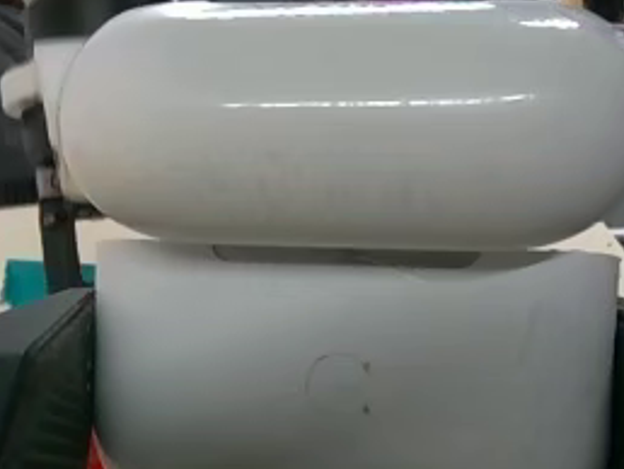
the white case at (349, 288) distance from lens (centimetres):
8.7
true distance the surface at (30, 361) to the white case at (349, 288) (centimetres):
2.9
depth to the surface at (197, 262) (centimetres):
9.0
depth at the surface at (385, 407) (centimetres):
8.5
the surface at (562, 221) range from camera (centimetres):
8.5
depth at the surface at (240, 189) (centimetres):
8.5
the surface at (293, 131) depth value (centimetres):
8.4
the surface at (30, 361) range from camera (centimetres):
7.5
